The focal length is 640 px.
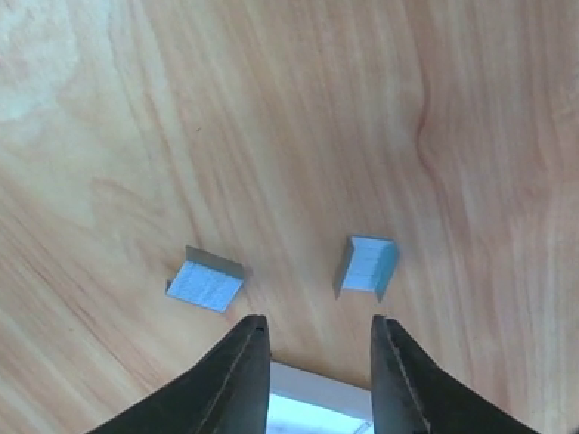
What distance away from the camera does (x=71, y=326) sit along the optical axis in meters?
0.170

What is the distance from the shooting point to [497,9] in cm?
13.5

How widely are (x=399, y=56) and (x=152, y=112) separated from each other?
5.5cm

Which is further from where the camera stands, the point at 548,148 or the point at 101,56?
the point at 548,148

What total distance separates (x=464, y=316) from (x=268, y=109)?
9.0 centimetres

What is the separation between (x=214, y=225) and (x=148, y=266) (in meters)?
0.021

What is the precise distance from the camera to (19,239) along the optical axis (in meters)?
0.153

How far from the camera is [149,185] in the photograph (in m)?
0.149

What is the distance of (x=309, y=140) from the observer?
0.147m

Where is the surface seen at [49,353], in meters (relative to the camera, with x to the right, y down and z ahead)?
(-0.065, 0.037, 0.174)

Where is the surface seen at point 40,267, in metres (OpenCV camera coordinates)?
(-0.061, 0.013, 0.158)

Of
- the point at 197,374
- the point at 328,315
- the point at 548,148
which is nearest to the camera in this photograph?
the point at 197,374

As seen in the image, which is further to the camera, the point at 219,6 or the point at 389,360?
the point at 219,6

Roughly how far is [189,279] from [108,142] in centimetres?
3.9

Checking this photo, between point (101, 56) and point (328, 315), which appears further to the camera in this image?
point (328, 315)

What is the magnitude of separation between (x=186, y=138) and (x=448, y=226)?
7.2cm

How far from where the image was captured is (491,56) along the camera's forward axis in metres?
0.141

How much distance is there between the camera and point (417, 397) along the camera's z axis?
8.9 centimetres

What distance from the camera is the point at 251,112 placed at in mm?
142

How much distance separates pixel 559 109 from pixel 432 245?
47mm

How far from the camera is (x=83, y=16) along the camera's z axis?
0.415 ft

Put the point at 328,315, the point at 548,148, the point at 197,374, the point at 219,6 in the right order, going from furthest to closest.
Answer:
the point at 328,315 > the point at 548,148 > the point at 219,6 > the point at 197,374

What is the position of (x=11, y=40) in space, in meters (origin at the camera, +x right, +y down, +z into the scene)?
(-0.054, -0.034, 0.127)
